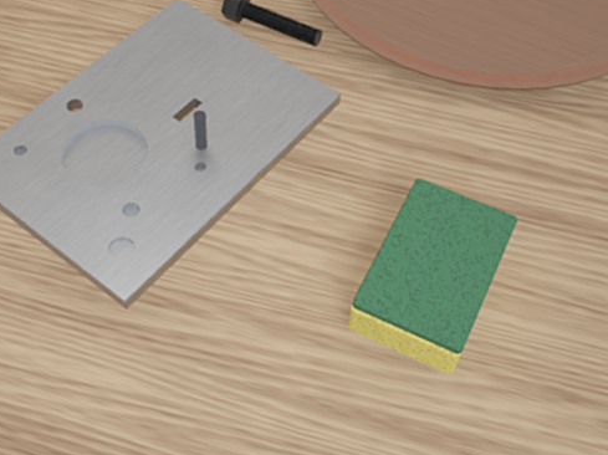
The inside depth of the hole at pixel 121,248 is 4 millimeters.
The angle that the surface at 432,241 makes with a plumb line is 90 degrees.
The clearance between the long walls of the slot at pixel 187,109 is 7 millimeters.
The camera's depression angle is 56 degrees.
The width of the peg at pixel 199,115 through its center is 7 millimeters.
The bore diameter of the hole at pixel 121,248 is 15 millimeters.
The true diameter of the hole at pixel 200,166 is 7 millimeters.
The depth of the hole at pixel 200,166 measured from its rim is 6 millimeters.
